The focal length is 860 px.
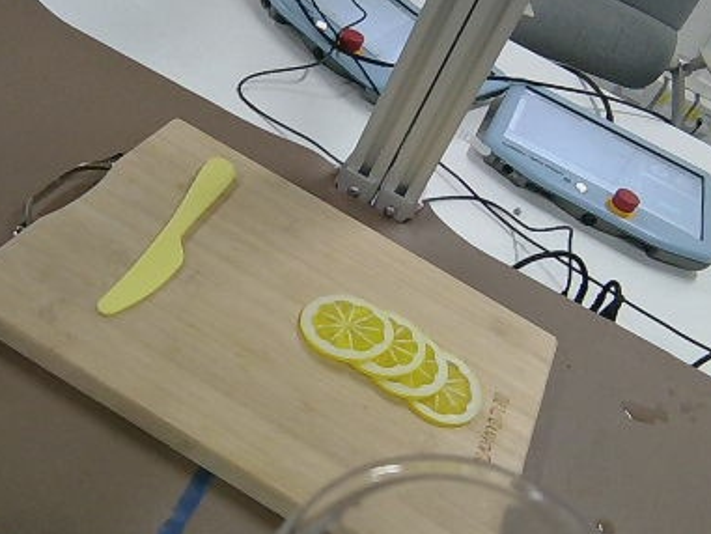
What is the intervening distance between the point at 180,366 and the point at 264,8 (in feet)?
2.34

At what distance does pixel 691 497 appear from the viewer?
59.2cm

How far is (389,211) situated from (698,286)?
0.49m

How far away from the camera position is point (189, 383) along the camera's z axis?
0.48 meters

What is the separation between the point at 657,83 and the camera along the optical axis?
2.10 m

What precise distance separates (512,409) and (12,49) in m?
0.46

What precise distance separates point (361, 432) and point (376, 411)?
0.02 meters

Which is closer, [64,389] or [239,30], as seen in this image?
[64,389]

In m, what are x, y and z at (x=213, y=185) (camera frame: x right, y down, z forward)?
(-0.098, -0.056, 0.595)

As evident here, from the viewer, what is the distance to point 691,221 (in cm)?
103.3

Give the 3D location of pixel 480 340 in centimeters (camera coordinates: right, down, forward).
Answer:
(8.6, 5.0, 59.5)

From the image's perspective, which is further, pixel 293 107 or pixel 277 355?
pixel 293 107

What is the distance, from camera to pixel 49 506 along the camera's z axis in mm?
422

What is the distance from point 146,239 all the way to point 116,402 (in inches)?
4.70

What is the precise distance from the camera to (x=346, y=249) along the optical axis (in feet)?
2.00

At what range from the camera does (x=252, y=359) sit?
20.04 inches

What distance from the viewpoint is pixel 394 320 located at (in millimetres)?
565

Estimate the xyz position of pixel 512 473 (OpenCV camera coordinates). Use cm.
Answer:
(9.4, 12.3, 52.5)

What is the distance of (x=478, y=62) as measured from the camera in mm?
582

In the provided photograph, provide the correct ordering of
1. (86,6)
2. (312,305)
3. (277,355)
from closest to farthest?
(277,355) < (312,305) < (86,6)

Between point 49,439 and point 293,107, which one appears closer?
point 49,439

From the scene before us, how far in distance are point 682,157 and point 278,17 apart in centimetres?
59.0

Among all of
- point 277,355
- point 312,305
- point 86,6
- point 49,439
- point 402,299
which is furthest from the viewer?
point 86,6
